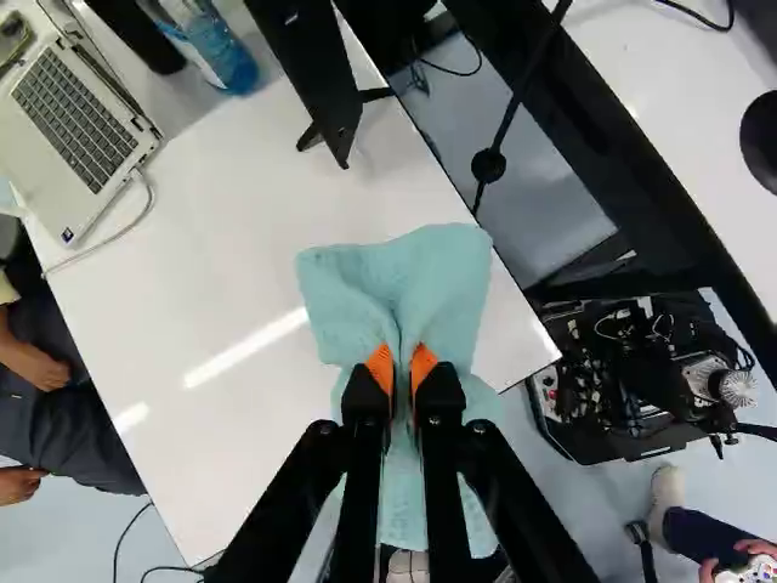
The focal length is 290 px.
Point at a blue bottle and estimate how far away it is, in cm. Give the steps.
Position in the image: (225, 61)
Edges: (189, 60), (227, 26)
Apparent size = √((227 - 189)² + (60 - 26)²) = 51 px
Actual size ≈ 6.3 cm
Depth = focal length · actual size / apparent size = 290 · 6.3 / 51 = 35.8 cm
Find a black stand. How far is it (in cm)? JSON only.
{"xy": [311, 140], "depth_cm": 39.7}
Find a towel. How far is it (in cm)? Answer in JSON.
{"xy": [376, 292], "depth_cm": 21.5}
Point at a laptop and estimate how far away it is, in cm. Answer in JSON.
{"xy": [74, 139], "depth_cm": 41.9}
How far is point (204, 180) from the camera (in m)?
0.412
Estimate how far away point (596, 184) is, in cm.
34.1
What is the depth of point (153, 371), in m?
0.406
